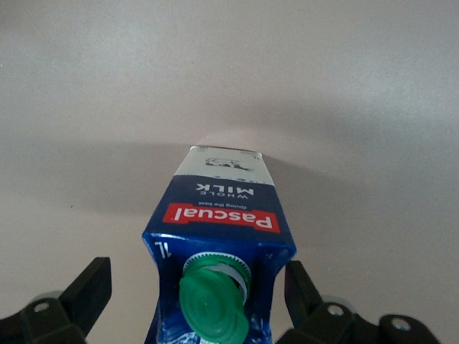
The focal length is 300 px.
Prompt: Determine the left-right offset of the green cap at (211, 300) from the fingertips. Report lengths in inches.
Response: 0.3 inches to the right.

